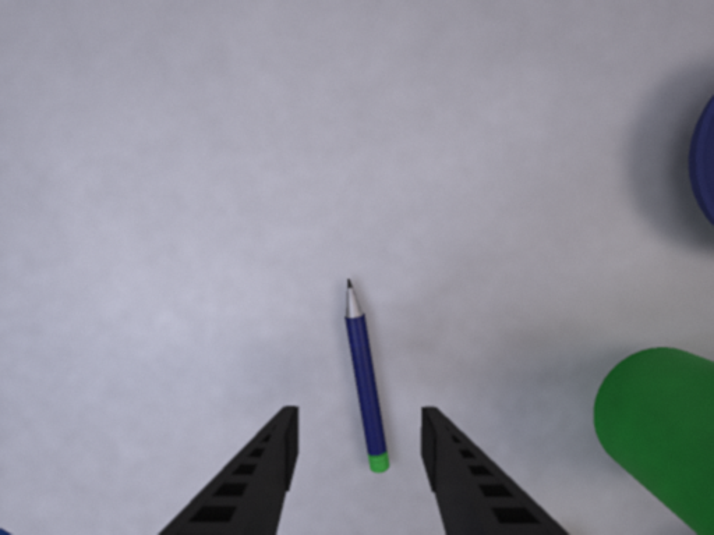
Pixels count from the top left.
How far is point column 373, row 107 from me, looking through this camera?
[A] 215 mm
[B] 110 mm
A
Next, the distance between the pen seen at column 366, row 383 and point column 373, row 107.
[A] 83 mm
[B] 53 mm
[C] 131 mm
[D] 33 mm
C
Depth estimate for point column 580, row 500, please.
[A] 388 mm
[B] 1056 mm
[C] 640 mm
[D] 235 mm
D
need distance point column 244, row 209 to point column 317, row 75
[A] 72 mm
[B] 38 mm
A
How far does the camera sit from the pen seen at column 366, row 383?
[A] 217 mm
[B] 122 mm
A
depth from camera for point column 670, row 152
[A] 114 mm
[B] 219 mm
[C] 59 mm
B
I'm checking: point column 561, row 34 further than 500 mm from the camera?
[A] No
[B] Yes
A
